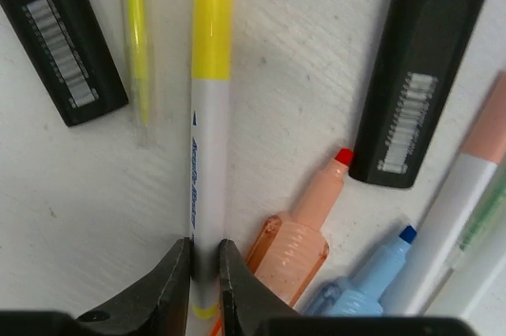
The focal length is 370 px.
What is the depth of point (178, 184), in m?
0.14
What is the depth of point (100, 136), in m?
0.14
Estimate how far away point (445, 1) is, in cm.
10.8
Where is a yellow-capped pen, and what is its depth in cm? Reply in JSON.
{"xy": [212, 23], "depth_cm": 11.5}
